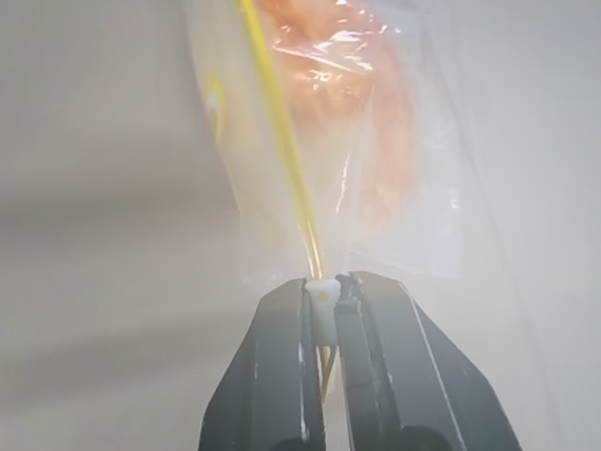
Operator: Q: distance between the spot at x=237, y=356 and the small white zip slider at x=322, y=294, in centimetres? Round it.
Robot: As the crow flies, the spot at x=237, y=356 to the small white zip slider at x=322, y=294 is 2cm.
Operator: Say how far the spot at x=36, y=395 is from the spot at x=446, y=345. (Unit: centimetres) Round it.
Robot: Going straight from the spot at x=36, y=395 to the spot at x=446, y=345 covers 11cm.
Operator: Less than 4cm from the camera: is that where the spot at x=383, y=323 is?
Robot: No.
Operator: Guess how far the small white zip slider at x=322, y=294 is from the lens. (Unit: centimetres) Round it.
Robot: Looking through the camera, the small white zip slider at x=322, y=294 is about 9cm away.
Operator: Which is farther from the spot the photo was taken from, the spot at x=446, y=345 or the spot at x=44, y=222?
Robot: Between the spot at x=446, y=345 and the spot at x=44, y=222, the object deeper in the scene is the spot at x=44, y=222.
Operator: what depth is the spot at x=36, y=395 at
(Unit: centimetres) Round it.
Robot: From the lens, the spot at x=36, y=395 is about 13cm away.
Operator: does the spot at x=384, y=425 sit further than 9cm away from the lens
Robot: No.
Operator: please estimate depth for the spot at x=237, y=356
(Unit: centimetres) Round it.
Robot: In this image, the depth of the spot at x=237, y=356 is roughly 7cm.
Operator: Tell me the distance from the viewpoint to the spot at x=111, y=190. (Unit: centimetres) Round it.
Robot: The spot at x=111, y=190 appears at a camera distance of 16cm.
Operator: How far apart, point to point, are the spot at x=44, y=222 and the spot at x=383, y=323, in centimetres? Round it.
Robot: The straight-line distance between the spot at x=44, y=222 and the spot at x=383, y=323 is 11cm.
